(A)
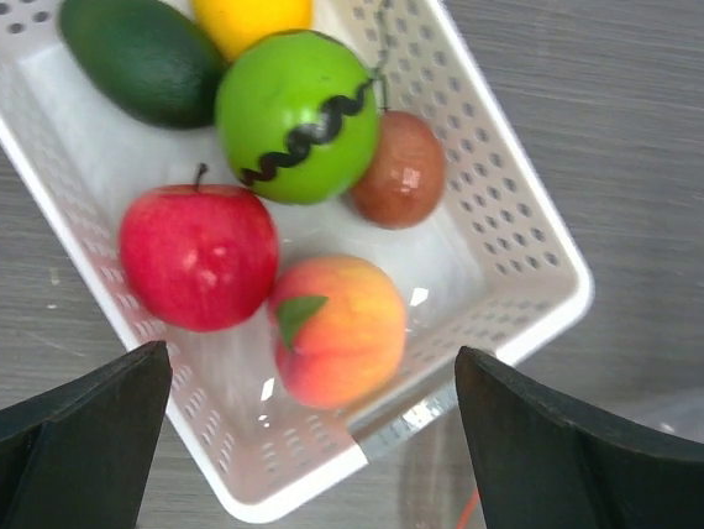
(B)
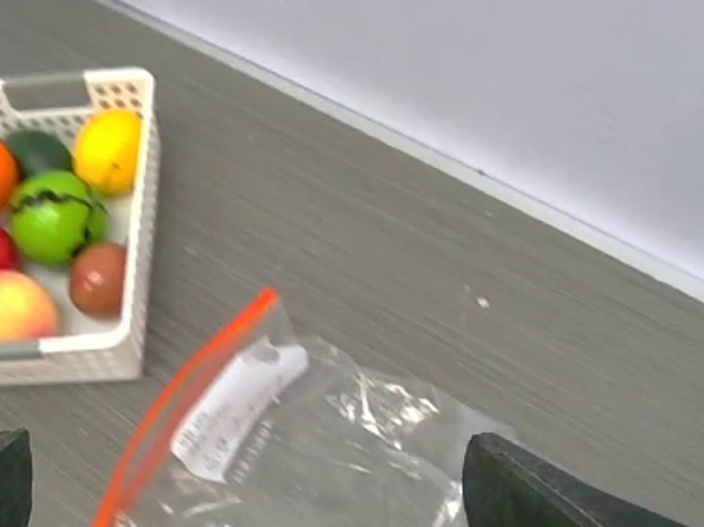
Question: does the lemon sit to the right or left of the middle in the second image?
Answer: left

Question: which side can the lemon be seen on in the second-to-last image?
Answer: left

